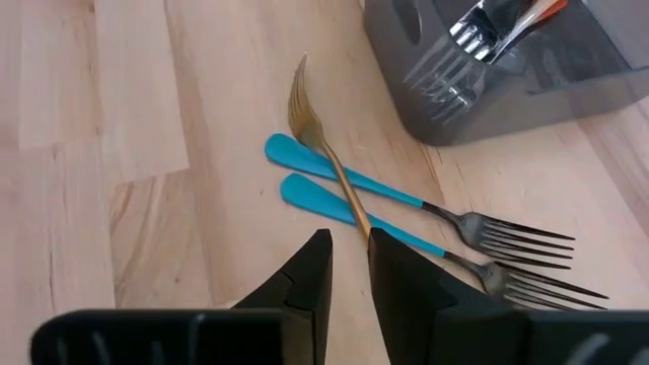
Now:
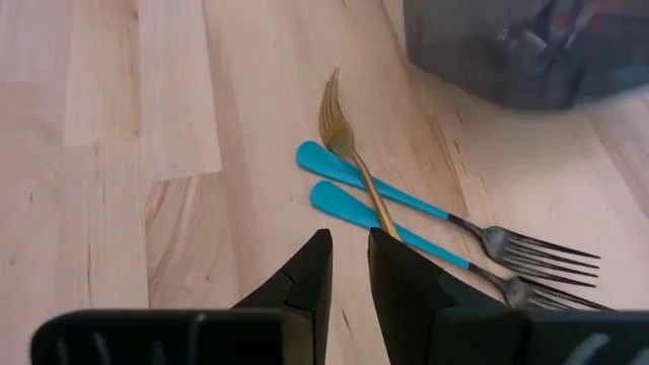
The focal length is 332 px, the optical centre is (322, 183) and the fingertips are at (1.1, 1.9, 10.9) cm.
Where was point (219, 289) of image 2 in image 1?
[189, 292]
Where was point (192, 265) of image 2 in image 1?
[160, 268]
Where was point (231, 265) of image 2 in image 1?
[201, 266]
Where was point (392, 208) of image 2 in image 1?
[365, 198]
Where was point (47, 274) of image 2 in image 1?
[6, 284]
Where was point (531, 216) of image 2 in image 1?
[508, 201]
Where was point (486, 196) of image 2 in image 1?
[462, 182]
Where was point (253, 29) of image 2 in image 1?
[217, 20]
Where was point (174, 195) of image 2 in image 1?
[140, 196]
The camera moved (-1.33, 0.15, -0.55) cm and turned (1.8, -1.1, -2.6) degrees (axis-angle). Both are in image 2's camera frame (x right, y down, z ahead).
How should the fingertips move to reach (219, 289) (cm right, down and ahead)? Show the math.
Same point in image 1: (189, 292)
Lens distortion: small
Corrected for the turn = (189, 292) rotated by (-1.8, 1.1, 2.6) degrees = (190, 297)
Disparity in x = 190 - 219 = -29 px
Pixels from centre = 190 - 322 = -132 px
Depth = (focal length · move right - pixels from centre · move ahead) / disparity = (332 · (-1.33) - (-132) · (-0.55)) / (-29) = (-441.56 - 72.6) / (-29) = -514.16 / (-29) = 17.7 cm
Right of the camera = (x - centre x) · depth / focal length = (219 - 322) · 17.7 / 332 = -5.5 cm
Down from the camera = (y - centre y) · depth / focal length = (289 - 183) · 17.7 / 332 = 5.7 cm
Offset = (right, down, depth) - fingertips = (-5.5, 5.7, 17.7) - (1.1, 1.9, 10.9) = (-6.6, 3.8, 6.8) cm
Between the fingers? no
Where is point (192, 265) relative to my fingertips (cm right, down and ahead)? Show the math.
Same point in image 1: (160, 268)
Lens distortion: small
Corrected for the turn = (160, 268) rotated by (-1.8, 1.1, 2.6) degrees = (163, 271)
Disparity in x = 163 - 192 = -29 px
Pixels from centre = 163 - 322 = -159 px
Depth = (focal length · move right - pixels from centre · move ahead) / disparity = (332 · (-1.33) - (-159) · (-0.55)) / (-29) = (-441.56 - 87.45) / (-29) = -529.01 / (-29) = 18.2 cm
Right of the camera = (x - centre x) · depth / focal length = (192 - 322) · 18.2 / 332 = -7.1 cm
Down from the camera = (y - centre y) · depth / focal length = (265 - 183) · 18.2 / 332 = 4.5 cm
Offset = (right, down, depth) - fingertips = (-7.1, 4.5, 18.2) - (1.1, 1.9, 10.9) = (-8.2, 2.6, 7.3) cm
Between the fingers? no
